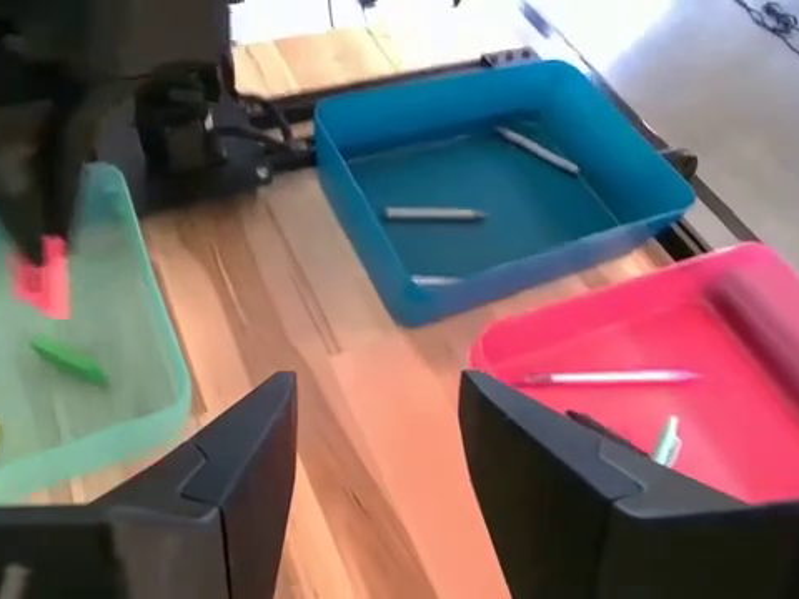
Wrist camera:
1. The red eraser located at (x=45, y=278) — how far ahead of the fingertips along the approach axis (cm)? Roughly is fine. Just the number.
12
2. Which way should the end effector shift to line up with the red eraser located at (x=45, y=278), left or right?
left
